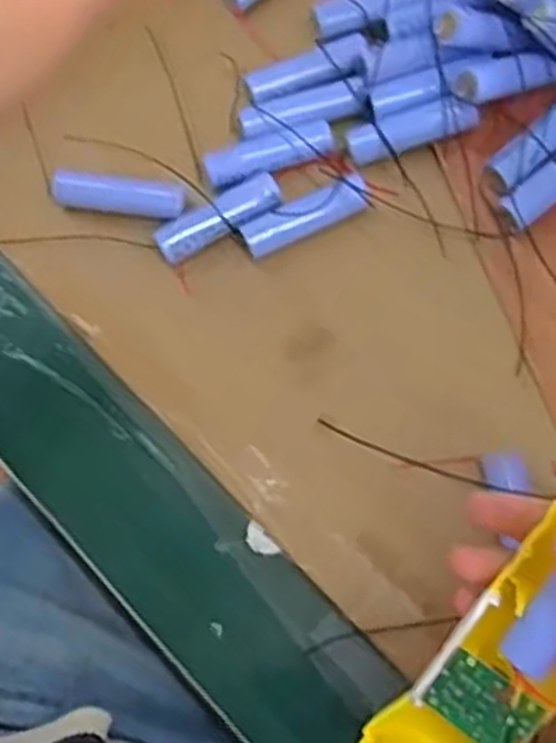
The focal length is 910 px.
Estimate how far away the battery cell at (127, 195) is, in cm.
46.0
